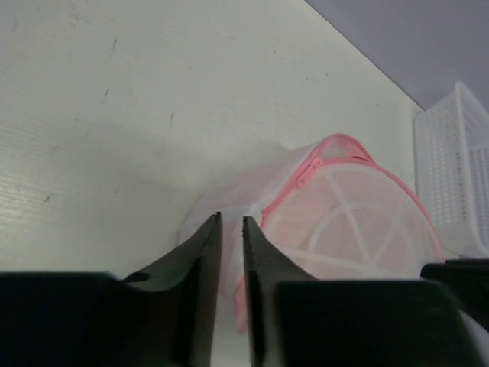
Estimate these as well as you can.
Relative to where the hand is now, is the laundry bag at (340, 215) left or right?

right

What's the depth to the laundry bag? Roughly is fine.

8 inches

